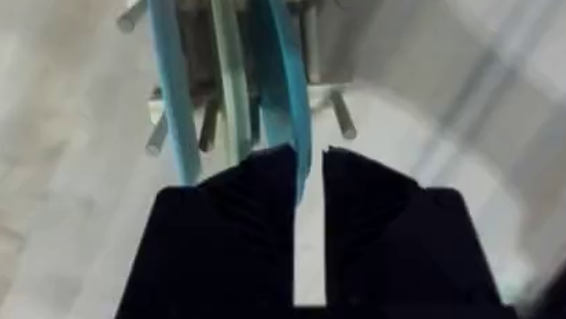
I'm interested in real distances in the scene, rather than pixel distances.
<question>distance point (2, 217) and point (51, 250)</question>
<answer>4.0 centimeters</answer>
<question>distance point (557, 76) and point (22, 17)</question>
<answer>33.3 centimeters</answer>
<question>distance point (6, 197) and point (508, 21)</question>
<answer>34.7 centimeters</answer>
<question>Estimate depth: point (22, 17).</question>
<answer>29.3 centimeters</answer>
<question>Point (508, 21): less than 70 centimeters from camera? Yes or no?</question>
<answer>Yes</answer>
